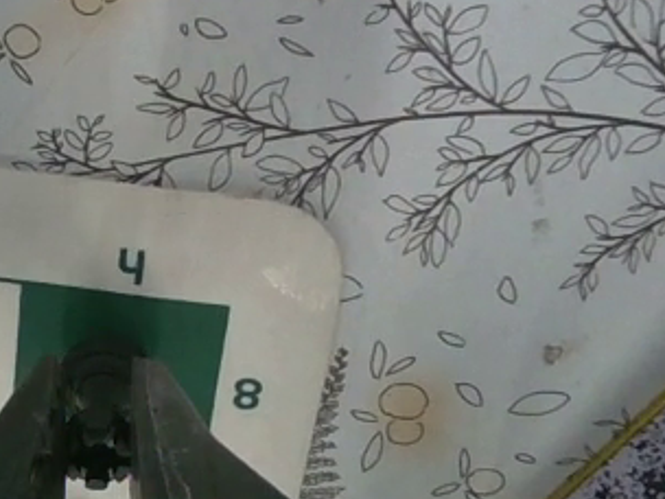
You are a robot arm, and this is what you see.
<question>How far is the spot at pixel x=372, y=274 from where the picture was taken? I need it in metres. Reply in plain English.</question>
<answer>In camera coordinates, the spot at pixel x=372, y=274 has a depth of 0.172 metres.</answer>
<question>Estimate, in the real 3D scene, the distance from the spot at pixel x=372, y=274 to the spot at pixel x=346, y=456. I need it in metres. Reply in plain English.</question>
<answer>A straight line from the spot at pixel x=372, y=274 to the spot at pixel x=346, y=456 would be 0.037 metres long.</answer>
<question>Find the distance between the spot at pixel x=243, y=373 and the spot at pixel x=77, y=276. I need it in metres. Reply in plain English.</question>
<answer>The straight-line distance between the spot at pixel x=243, y=373 and the spot at pixel x=77, y=276 is 0.035 metres.</answer>
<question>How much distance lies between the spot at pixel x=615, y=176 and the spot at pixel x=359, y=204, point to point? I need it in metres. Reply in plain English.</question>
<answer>The spot at pixel x=615, y=176 and the spot at pixel x=359, y=204 are 0.042 metres apart.</answer>
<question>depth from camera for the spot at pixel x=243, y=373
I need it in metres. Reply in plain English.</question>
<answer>The distance between the lens and the spot at pixel x=243, y=373 is 0.174 metres.</answer>
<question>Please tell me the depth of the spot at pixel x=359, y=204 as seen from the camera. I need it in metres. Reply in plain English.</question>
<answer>The spot at pixel x=359, y=204 lies at roughly 0.167 metres from the camera.</answer>
